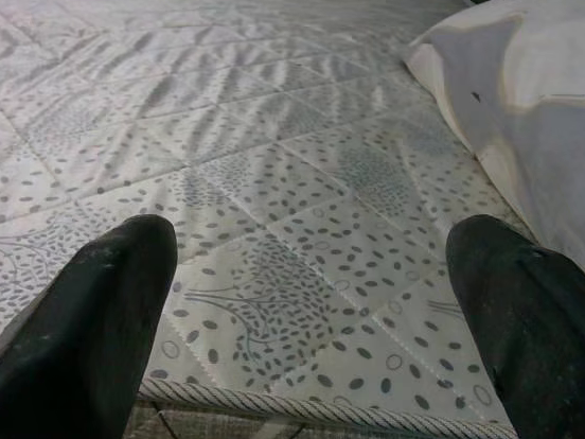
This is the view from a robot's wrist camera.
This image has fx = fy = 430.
Of the spot at column 355, row 244 and the spot at column 458, row 392, which one is farther from the camera?
[A] the spot at column 458, row 392 [B] the spot at column 355, row 244

[B] the spot at column 355, row 244

What is the range offset of the spot at column 40, row 7 behind the spot at column 147, row 86?
[A] 20 cm [B] 3 cm [C] 10 cm [D] 5 cm

[A] 20 cm

Does the spot at column 415, row 211 or the spot at column 189, row 393 sit farther from the camera?
[A] the spot at column 189, row 393 [B] the spot at column 415, row 211

[B] the spot at column 415, row 211

Let me check the distance from the spot at column 415, row 211 to the spot at column 355, row 244.
[A] 8 cm [B] 3 cm [C] 5 cm [D] 14 cm

[A] 8 cm

Give me the depth of the spot at column 166, row 95.
[A] 102 cm [B] 70 cm [C] 48 cm

[C] 48 cm

Between the spot at column 147, row 86 and the spot at column 189, row 393, how far is it?
[A] 60 cm [B] 25 cm [C] 38 cm [D] 93 cm

[C] 38 cm

